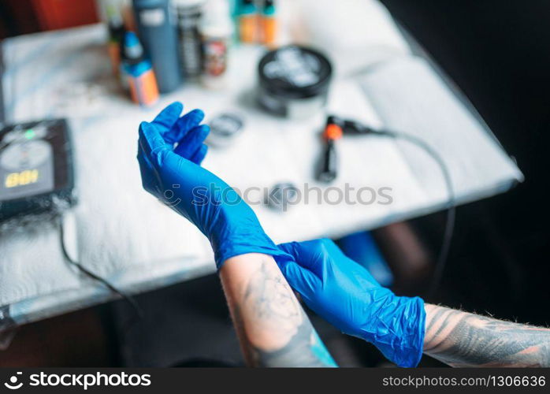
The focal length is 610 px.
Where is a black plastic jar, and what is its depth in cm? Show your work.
Pixel: (294, 81)
Edge pixels: (257, 98), (331, 65)
Span in pixels = sqrt((331 - 257)**2 + (98 - 65)**2) = 81 px
Real span ~ 10.6 cm
Distance = focal length * real span / span in pixels = 610 * 10.6 / 81 = 79.8 cm
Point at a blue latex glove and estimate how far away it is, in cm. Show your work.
Pixel: (197, 184)
Edge pixels: (150, 123), (280, 258)
Span in pixels = sqrt((280 - 150)**2 + (258 - 123)**2) = 187 px
Real span ~ 18.9 cm
Distance = focal length * real span / span in pixels = 610 * 18.9 / 187 = 61.7 cm
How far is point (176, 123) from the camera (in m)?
0.681
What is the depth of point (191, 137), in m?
0.673
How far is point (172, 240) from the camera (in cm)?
69.4
